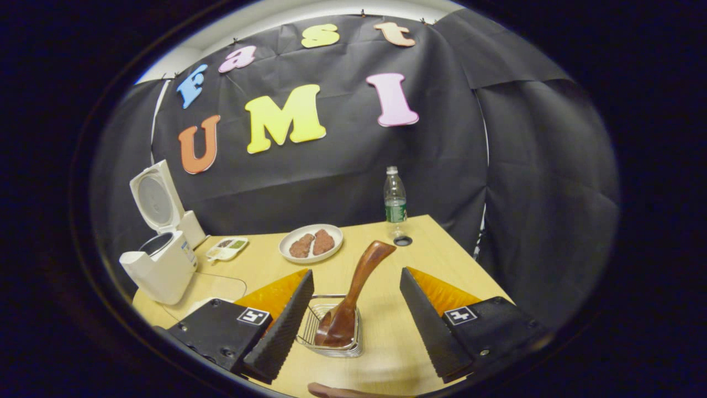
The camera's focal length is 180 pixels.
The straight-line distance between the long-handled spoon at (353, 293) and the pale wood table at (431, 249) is 30.1 centimeters.
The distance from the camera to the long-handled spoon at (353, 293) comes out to 18.0 centimeters.
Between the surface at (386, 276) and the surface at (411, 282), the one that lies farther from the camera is the surface at (386, 276).
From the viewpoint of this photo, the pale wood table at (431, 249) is 40.7 centimeters away.
